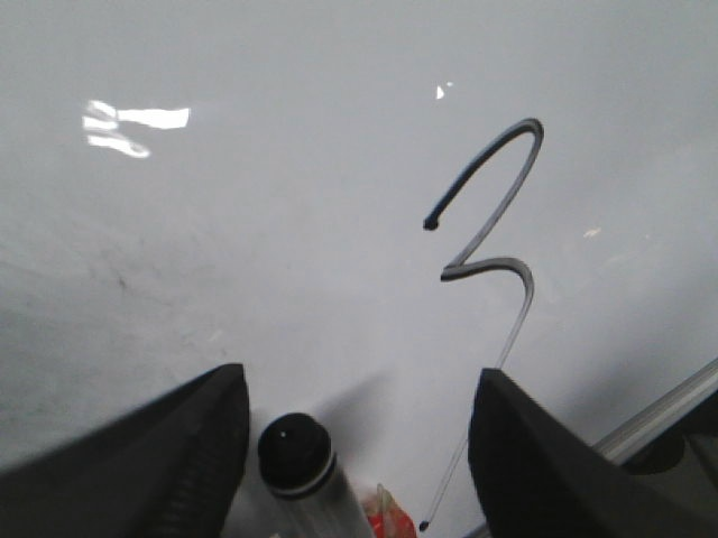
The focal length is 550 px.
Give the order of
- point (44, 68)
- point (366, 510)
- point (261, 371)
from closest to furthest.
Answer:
point (44, 68) → point (261, 371) → point (366, 510)

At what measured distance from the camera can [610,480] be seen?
75 mm

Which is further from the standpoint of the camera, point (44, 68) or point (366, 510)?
point (366, 510)

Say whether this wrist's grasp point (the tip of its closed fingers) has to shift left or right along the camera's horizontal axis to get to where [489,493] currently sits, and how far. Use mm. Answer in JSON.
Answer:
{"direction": "right", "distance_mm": 24}

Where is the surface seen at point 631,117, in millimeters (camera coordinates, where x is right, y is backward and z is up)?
(81, -166, 39)

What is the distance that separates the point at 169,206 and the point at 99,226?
1.1 cm

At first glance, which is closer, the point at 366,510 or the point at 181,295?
the point at 181,295

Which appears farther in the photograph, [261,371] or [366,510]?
[366,510]

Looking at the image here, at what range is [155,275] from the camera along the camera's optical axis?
0.095 m

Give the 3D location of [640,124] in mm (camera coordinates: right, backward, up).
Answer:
(86, -171, 37)

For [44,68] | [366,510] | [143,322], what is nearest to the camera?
[44,68]

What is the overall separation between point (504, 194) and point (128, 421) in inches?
3.98

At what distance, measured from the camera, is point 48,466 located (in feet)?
0.319

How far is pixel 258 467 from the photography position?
130mm

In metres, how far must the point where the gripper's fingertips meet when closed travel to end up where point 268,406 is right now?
0.022

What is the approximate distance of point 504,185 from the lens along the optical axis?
0.468ft

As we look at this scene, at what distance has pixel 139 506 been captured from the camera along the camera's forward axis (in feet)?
0.212

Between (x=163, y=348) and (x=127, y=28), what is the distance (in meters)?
0.054

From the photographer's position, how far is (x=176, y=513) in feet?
0.240

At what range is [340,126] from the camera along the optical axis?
107mm

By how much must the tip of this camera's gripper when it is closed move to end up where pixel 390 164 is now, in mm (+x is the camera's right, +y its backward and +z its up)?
(7, -1, 51)

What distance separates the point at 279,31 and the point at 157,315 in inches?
2.11

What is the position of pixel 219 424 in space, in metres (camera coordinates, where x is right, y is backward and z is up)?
(-0.023, -0.092, -0.030)

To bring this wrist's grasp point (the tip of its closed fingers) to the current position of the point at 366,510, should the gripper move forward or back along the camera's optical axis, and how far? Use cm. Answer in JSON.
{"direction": "forward", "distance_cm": 3.8}

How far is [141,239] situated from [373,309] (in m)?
0.057

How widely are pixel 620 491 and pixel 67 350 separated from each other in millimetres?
85

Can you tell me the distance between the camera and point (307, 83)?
100mm
